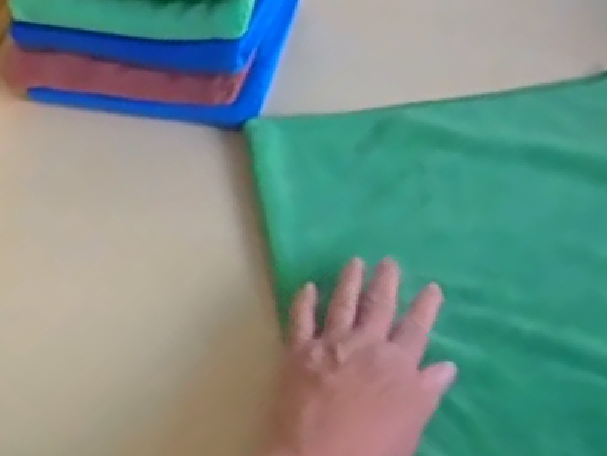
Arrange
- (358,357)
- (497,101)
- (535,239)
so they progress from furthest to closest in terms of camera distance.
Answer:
(497,101)
(535,239)
(358,357)

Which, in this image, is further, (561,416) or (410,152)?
(410,152)

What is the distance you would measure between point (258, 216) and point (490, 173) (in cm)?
17.1

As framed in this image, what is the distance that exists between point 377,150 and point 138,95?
18.0 cm

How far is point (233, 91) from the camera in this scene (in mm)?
727

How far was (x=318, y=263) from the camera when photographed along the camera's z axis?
0.654m

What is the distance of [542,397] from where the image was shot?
0.597 m

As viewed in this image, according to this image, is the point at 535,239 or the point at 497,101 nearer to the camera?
the point at 535,239

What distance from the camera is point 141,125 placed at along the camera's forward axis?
756 mm

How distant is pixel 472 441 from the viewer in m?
0.575

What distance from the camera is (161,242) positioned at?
0.675 meters

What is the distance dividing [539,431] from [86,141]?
38.6 centimetres

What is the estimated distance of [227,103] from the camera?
72.8 cm

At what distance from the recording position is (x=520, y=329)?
629 mm

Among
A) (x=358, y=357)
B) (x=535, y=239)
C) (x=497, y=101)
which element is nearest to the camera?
(x=358, y=357)

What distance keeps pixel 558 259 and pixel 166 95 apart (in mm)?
304

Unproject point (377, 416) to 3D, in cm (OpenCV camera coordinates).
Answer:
(3.8, 9.6, 50.3)

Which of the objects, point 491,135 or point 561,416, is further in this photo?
point 491,135

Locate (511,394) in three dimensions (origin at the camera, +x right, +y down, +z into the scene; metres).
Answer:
(0.127, 0.101, 0.598)

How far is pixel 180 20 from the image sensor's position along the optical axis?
0.676 meters

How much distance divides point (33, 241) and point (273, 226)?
160 millimetres

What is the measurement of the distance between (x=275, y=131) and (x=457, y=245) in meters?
0.162

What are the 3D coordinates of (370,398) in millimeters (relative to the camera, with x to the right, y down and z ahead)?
(34, 86, 502)
